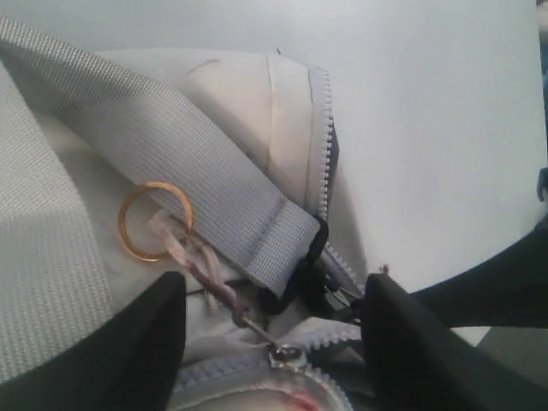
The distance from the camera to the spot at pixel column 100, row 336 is 81 millimeters.
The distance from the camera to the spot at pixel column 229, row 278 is 201 millimeters.
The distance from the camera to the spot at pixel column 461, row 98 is 358 millimeters.
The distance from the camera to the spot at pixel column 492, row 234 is 419 millimeters.
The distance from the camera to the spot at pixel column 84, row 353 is 75 millimeters.
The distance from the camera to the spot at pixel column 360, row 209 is 305 millimeters.
